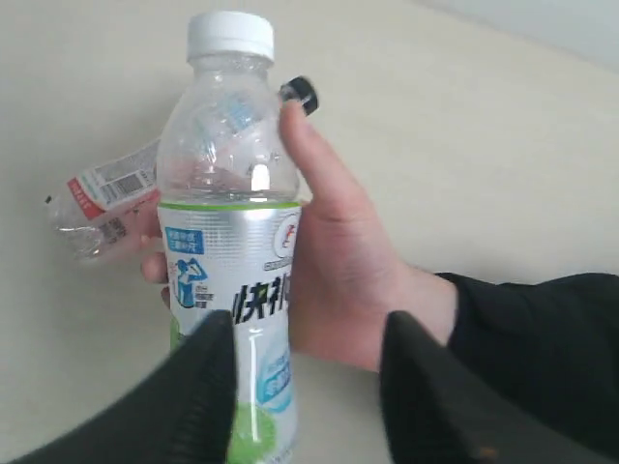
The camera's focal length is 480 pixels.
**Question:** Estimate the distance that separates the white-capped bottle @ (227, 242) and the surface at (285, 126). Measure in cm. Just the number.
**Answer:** 5.2

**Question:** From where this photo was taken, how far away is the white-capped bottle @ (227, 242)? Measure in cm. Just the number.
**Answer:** 17.4

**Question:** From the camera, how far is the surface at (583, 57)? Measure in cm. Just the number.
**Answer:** 47.9

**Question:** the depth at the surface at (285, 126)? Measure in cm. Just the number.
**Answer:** 18.9

